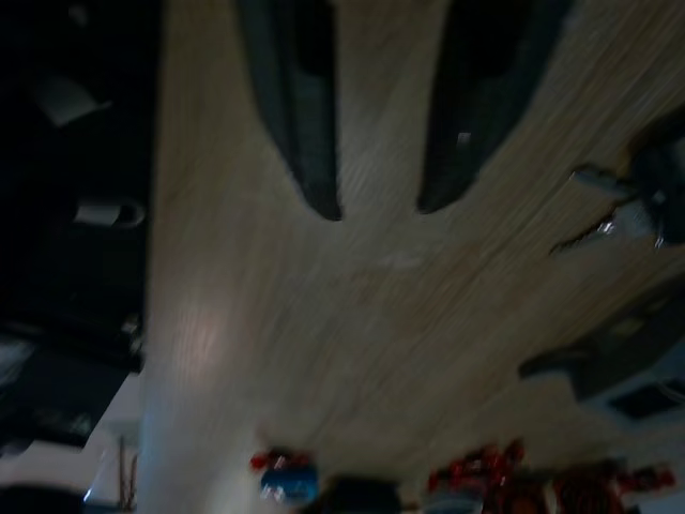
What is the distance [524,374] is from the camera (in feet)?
1.018

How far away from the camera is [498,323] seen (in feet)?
0.845

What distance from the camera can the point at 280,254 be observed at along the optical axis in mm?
207

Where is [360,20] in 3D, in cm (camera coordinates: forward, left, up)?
(12.4, -0.3, 7.2)

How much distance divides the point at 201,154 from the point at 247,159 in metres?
0.018

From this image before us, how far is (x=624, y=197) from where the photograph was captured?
0.188 meters

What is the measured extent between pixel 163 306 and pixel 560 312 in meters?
0.233

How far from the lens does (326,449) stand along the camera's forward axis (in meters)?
0.425

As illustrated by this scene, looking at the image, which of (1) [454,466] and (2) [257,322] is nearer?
(2) [257,322]

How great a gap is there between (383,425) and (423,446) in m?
0.068

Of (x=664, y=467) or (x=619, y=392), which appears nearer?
(x=619, y=392)

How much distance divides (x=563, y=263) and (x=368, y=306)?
0.106 meters

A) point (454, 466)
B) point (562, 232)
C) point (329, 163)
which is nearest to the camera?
point (329, 163)

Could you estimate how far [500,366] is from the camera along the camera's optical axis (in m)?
0.298

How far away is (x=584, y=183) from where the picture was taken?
0.178 m

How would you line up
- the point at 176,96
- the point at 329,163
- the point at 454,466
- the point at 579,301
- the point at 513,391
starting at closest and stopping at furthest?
the point at 329,163 → the point at 176,96 → the point at 579,301 → the point at 513,391 → the point at 454,466

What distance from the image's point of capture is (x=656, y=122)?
0.157m

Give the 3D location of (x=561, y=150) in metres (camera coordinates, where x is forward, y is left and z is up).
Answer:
(0.166, -0.084, 0.045)

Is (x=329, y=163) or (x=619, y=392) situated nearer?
(x=329, y=163)

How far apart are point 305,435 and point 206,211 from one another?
0.284m

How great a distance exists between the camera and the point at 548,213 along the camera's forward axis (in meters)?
0.191

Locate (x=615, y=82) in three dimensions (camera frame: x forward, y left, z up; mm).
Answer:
(145, -93, 63)

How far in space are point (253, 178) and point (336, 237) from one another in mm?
49
